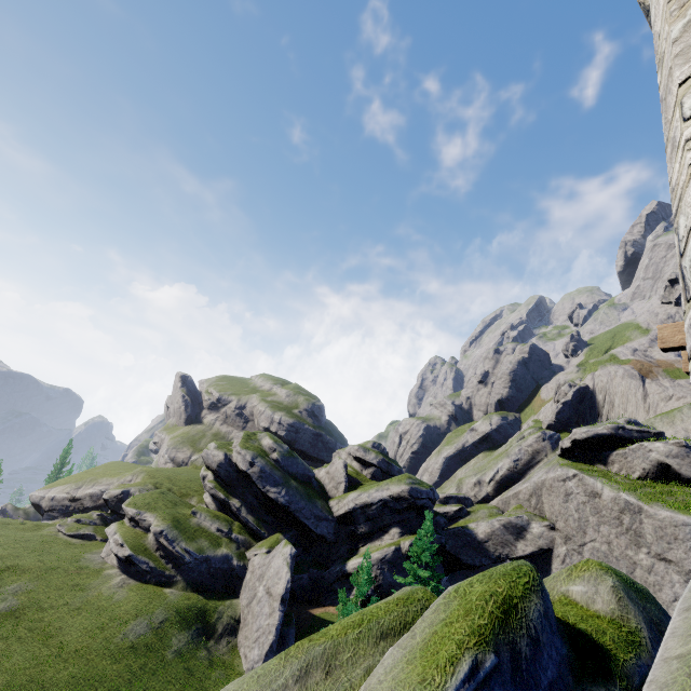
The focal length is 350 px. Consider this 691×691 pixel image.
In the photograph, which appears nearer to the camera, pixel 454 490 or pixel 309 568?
pixel 309 568

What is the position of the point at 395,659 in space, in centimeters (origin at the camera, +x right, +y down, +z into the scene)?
(53, 333, 367)

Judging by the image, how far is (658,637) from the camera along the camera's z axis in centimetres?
456

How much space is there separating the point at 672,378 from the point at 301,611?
64.7 metres

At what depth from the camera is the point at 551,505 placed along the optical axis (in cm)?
3800

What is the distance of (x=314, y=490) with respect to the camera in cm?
4153

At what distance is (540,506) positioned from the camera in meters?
39.6

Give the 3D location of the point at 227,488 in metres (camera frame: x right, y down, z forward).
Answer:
(-14.17, 17.14, 41.41)

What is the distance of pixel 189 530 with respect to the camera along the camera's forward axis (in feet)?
116

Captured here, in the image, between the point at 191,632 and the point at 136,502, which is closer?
the point at 191,632

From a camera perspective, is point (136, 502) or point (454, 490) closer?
point (136, 502)

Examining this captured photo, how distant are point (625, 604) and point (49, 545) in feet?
157

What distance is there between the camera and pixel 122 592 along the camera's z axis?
2947 centimetres

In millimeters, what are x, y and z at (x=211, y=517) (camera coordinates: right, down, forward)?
(-14626, 18738, 37594)

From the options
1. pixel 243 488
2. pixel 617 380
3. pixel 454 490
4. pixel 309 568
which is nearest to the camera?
pixel 309 568

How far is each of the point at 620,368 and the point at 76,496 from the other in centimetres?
8754

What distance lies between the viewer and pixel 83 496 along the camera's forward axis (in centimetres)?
4609

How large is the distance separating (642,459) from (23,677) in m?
51.9

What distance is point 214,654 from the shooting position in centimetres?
2753

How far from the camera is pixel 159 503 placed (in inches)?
1486

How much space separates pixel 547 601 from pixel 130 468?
65.4 meters

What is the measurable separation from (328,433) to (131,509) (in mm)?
39156

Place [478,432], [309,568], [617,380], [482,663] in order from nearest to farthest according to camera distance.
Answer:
[482,663], [309,568], [617,380], [478,432]
